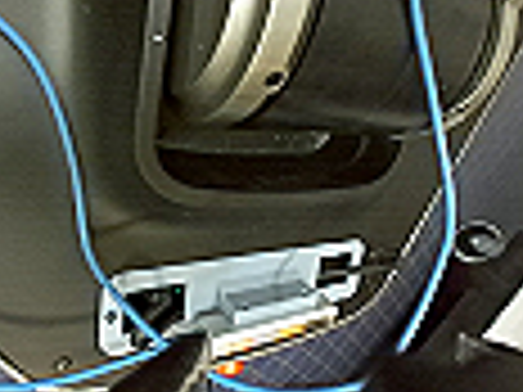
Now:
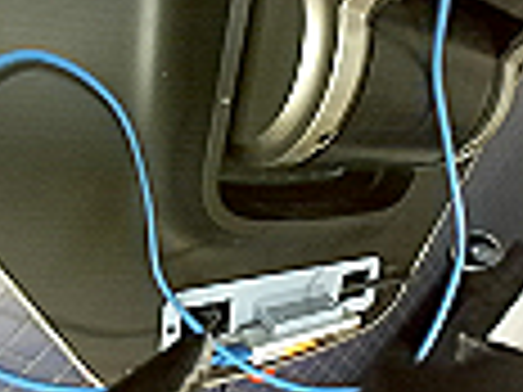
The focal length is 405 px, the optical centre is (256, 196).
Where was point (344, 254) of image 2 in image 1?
[321, 236]
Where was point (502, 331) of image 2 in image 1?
[500, 329]
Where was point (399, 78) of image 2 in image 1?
[367, 5]
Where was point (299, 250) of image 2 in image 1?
[267, 228]
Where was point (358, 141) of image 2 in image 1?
[319, 89]
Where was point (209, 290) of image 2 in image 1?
[157, 272]
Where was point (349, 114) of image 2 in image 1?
[303, 48]
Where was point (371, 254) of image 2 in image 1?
[354, 237]
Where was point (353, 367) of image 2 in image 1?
[348, 360]
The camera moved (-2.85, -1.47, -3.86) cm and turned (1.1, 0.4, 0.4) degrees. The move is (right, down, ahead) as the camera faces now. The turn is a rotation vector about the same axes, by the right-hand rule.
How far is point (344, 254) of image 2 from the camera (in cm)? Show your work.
Match in image 1: (321, 236)
Lens distortion: small
Without the rotation = (321, 236) rotated by (-1.1, -0.4, -0.4) degrees = (319, 243)
Disparity in x = 319 - 344 = -25 px
Pixels from centre = 319 - 256 = 63 px
Depth = (focal length · move right - pixels from centre · move ahead) / disparity = (405 · (-2.85) - 63 · (-3.86)) / (-25) = (-1154.25 - (-243.18)) / (-25) = -911.07 / (-25) = 36.4 cm
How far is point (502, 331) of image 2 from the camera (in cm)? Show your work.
Match in image 1: (500, 329)
Lens distortion: small
Without the rotation = (500, 329) rotated by (-1.1, -0.4, -0.4) degrees = (499, 335)
Disparity in y = 335 - 331 = 4 px, too small to triangulate
Estimated depth ≈ 98.0 cm
